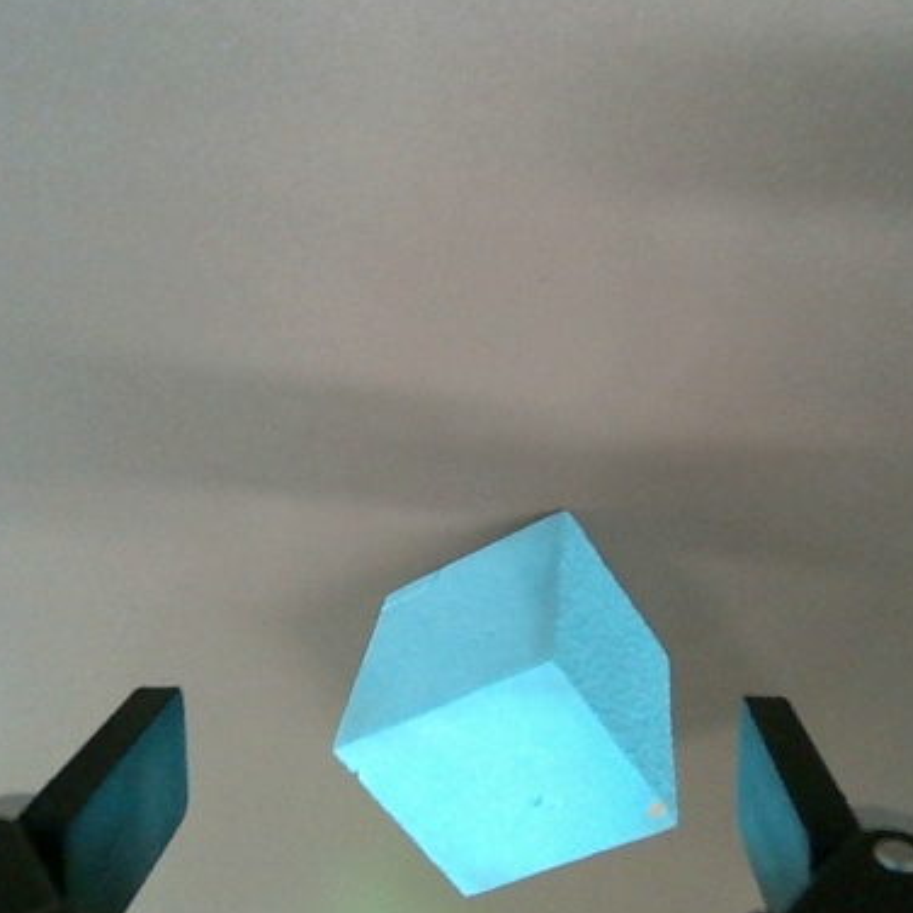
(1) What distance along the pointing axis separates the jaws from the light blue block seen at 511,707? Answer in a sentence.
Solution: Along where the gripper points, the separation between its tips and the light blue block seen at 511,707 is 3.6 cm.
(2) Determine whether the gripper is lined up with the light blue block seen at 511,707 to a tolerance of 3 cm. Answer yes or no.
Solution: yes
